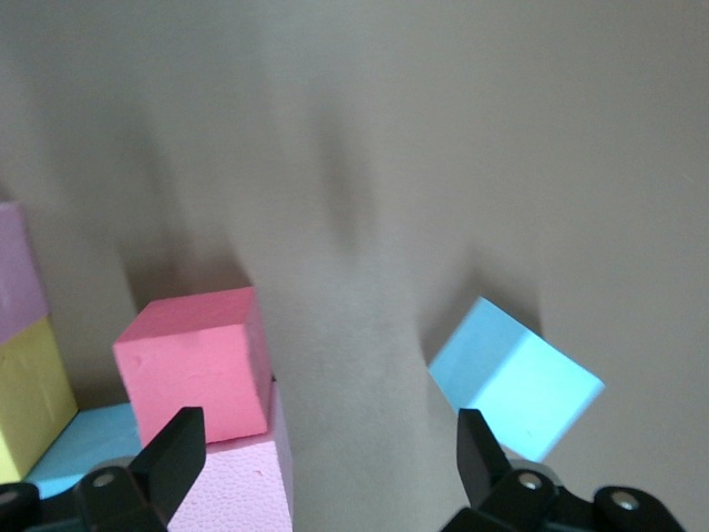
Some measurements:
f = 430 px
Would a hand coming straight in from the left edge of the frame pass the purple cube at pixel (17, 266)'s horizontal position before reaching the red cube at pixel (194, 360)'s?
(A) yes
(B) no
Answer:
A
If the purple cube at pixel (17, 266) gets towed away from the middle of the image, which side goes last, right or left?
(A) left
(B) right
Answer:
B
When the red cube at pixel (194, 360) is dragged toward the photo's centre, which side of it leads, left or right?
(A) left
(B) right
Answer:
B
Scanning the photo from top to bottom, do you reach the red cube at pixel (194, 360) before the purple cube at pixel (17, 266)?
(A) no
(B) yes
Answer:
A
